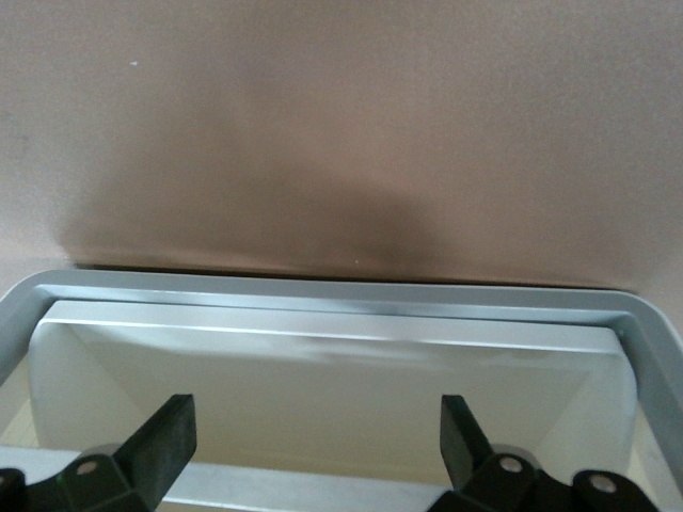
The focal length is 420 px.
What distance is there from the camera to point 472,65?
0.117m

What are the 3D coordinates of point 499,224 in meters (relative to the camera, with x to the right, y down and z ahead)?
(0.058, -0.014, 0.155)

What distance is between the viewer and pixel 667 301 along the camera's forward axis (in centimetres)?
17.2

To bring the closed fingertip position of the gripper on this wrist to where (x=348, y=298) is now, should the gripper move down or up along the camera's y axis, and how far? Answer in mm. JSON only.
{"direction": "up", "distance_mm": 46}

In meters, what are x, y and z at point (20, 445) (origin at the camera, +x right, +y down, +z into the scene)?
(-0.143, 0.081, 0.181)

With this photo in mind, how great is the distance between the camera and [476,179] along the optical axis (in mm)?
143

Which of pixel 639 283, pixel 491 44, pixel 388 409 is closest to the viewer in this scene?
pixel 491 44

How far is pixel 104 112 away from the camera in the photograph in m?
0.143

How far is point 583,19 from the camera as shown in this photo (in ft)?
0.346

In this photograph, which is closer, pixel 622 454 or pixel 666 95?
pixel 666 95

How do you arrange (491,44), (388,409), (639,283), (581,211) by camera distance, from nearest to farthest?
(491,44)
(581,211)
(639,283)
(388,409)

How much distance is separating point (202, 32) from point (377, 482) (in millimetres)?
144

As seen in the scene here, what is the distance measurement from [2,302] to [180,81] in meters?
0.137

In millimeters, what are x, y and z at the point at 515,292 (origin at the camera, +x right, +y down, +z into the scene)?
(71, 13, 172)

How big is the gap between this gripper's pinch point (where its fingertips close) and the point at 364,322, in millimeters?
42

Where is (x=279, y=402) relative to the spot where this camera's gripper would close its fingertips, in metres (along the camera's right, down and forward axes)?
(-0.027, 0.019, 0.072)

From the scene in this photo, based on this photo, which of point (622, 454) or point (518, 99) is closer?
point (518, 99)

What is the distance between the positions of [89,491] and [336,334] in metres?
0.097

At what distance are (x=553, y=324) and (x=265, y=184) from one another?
5.04 inches

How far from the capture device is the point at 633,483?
9.5 cm

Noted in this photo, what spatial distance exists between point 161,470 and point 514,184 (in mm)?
146

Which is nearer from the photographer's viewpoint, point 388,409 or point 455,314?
point 455,314

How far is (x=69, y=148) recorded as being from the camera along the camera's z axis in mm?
156

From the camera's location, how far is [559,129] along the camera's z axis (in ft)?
0.415

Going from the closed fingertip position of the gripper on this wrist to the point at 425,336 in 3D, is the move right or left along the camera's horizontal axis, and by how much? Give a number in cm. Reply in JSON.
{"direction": "right", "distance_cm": 4.3}

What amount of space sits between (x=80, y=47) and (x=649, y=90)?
16.9 centimetres

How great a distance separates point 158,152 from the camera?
152 millimetres
